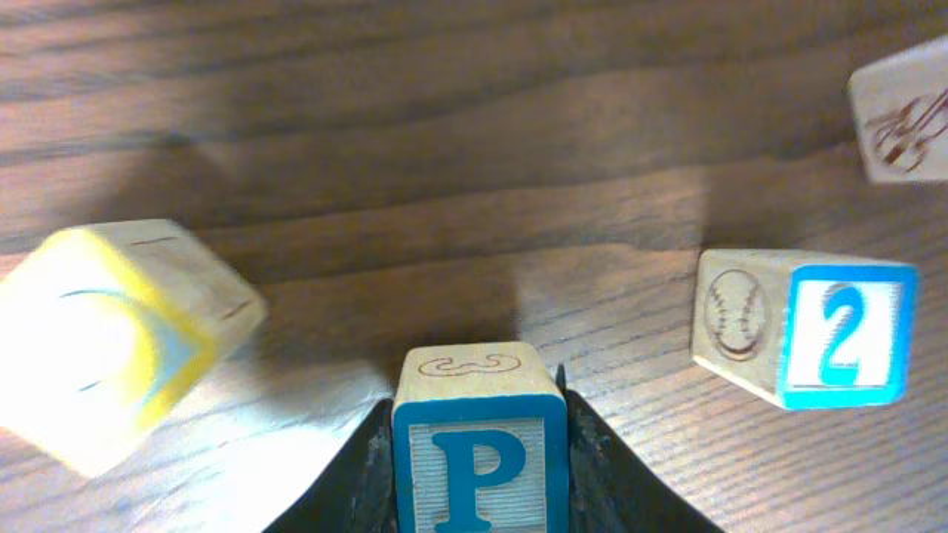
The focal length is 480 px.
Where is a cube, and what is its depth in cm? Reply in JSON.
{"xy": [479, 415], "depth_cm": 8.1}
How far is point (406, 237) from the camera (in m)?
0.110
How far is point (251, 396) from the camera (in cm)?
10.9
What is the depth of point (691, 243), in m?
0.121
